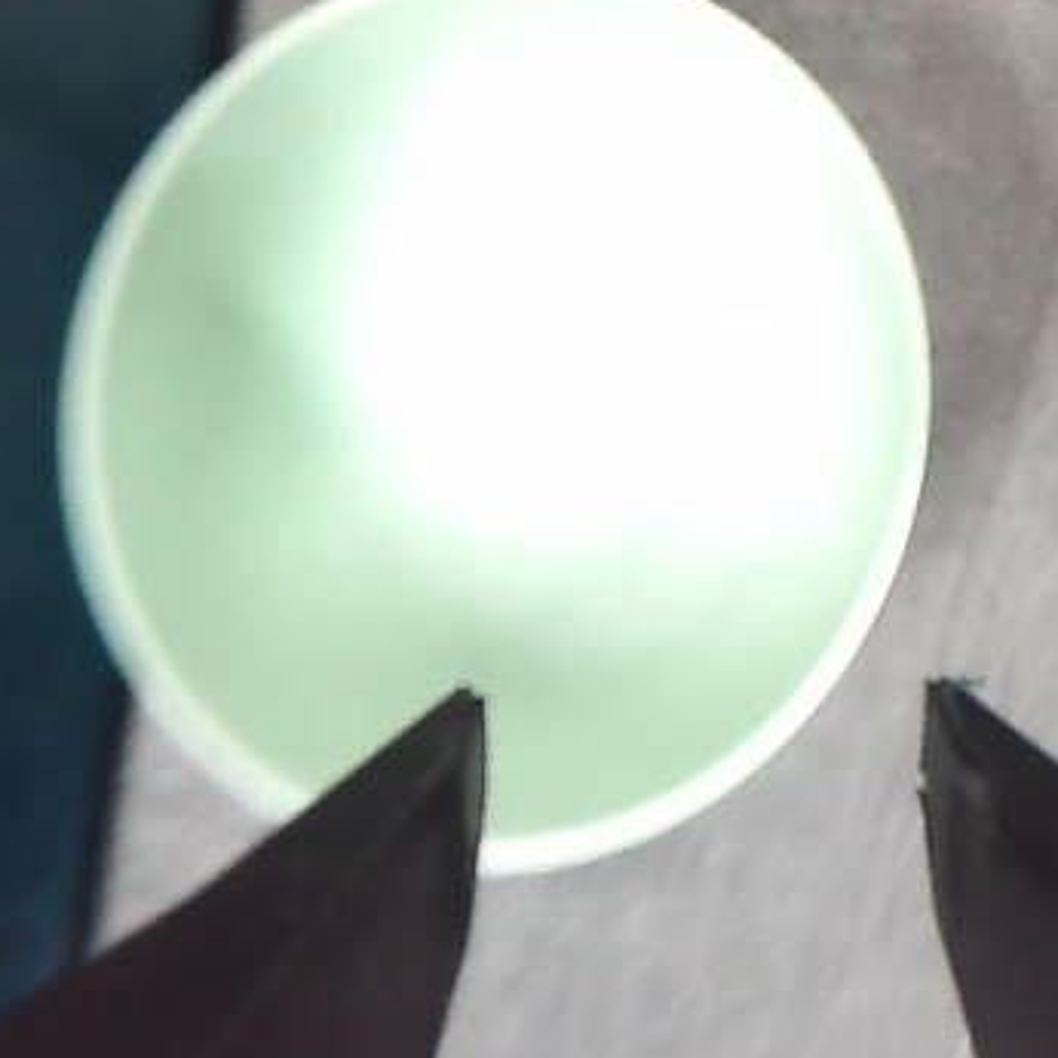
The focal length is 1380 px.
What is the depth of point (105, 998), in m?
0.076
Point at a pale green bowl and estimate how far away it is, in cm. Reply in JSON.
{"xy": [498, 363], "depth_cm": 26.8}
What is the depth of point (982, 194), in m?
0.250
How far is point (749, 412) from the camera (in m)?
0.256
